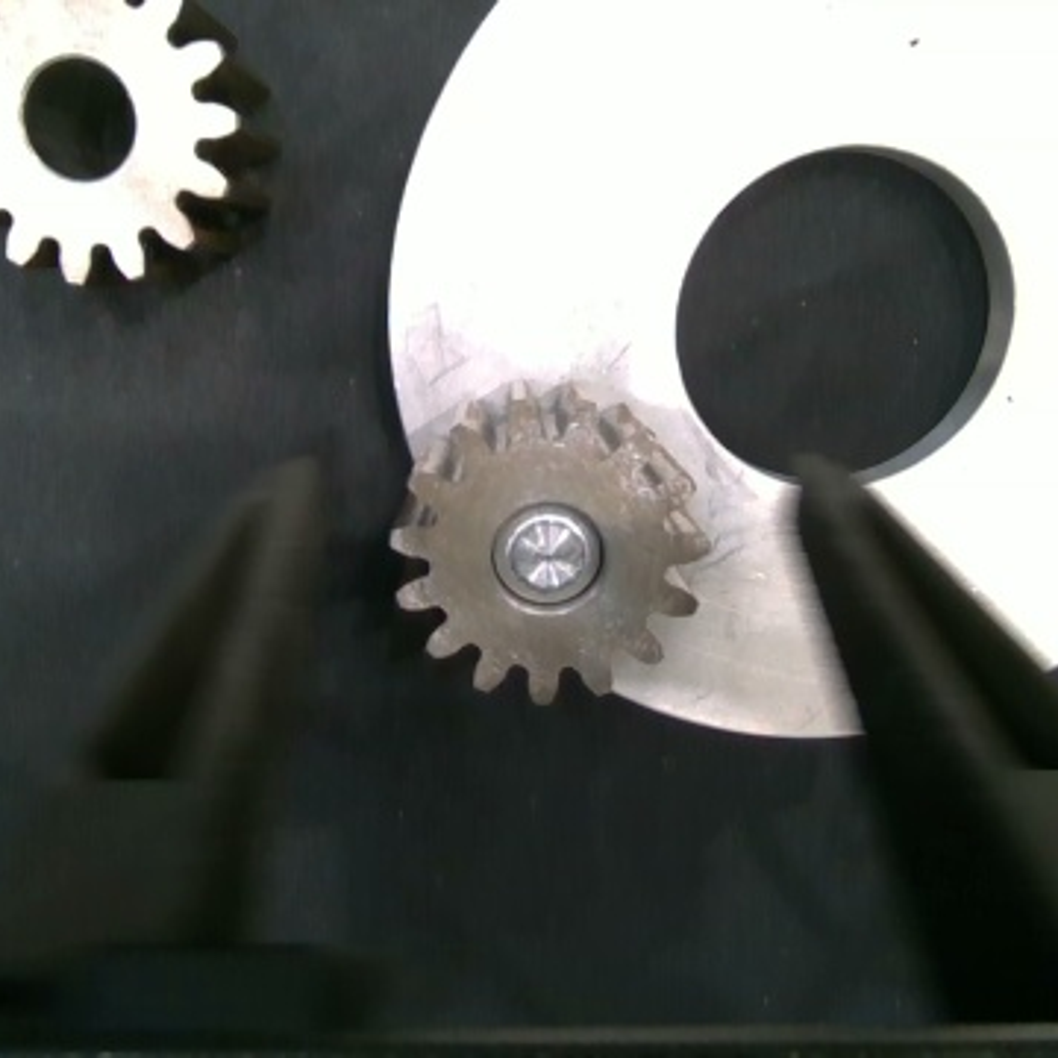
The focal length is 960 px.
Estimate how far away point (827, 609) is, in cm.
11.2
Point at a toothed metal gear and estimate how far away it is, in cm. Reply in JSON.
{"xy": [545, 551], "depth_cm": 12.4}
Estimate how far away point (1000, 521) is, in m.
0.150
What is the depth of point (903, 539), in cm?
10.6
